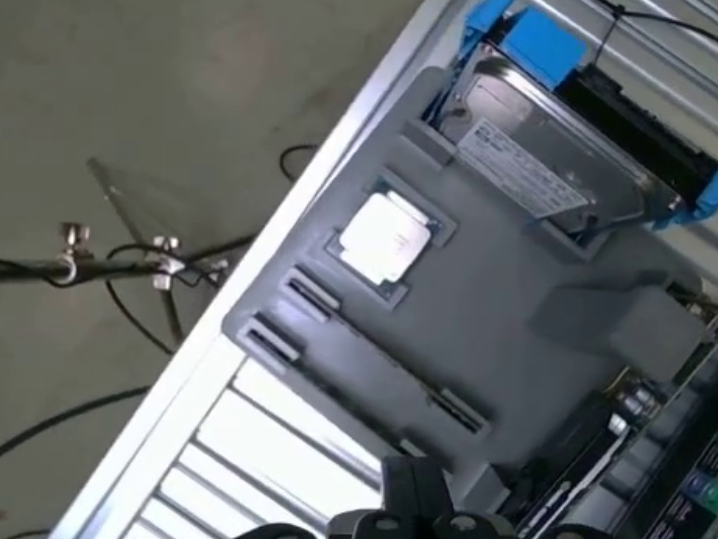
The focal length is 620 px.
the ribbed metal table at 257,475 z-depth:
377 millimeters.
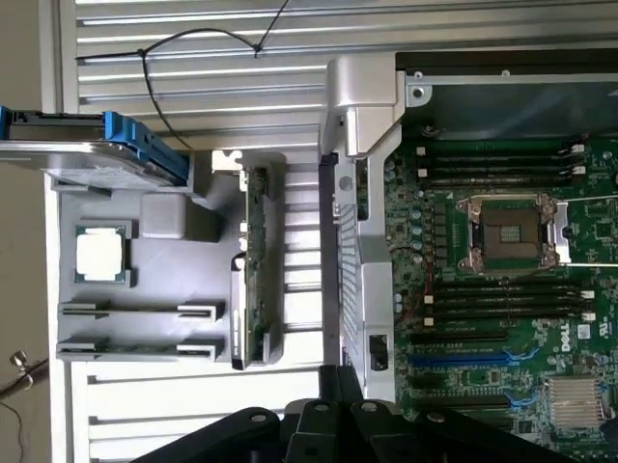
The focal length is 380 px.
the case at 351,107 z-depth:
215 millimeters.
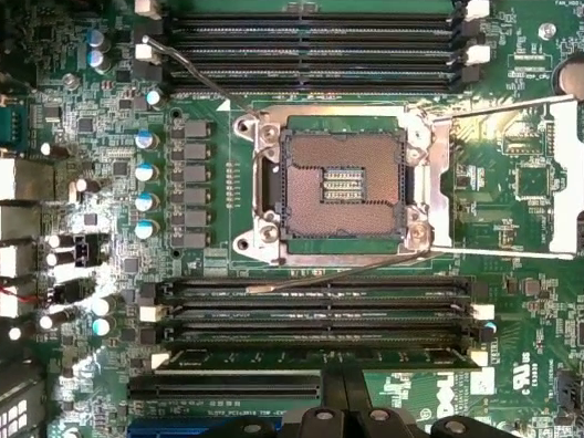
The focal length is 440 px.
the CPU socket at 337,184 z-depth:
206 millimeters.
